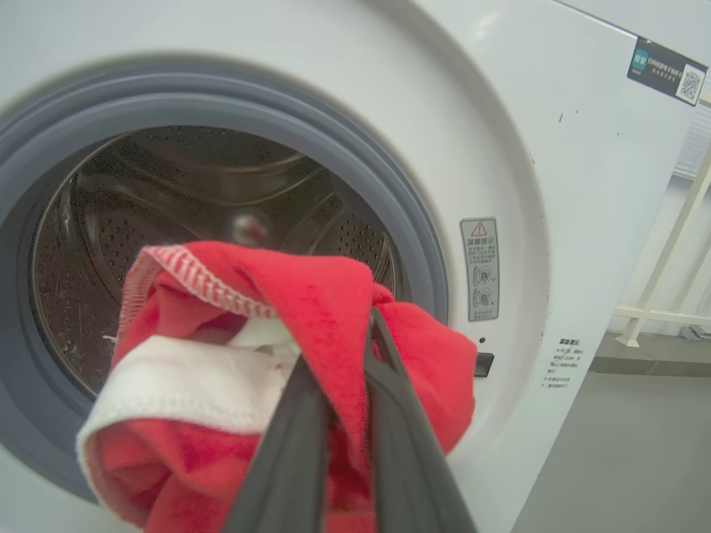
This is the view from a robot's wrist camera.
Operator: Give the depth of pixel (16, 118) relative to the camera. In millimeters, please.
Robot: 170 millimeters
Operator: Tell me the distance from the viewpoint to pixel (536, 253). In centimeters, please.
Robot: 25.4 centimeters
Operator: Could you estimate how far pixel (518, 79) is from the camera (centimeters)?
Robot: 20.4 centimeters
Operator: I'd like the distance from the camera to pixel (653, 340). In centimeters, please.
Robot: 154.9 centimeters
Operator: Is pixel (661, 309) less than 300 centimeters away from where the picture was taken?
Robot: yes
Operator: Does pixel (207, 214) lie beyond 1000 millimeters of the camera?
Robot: no
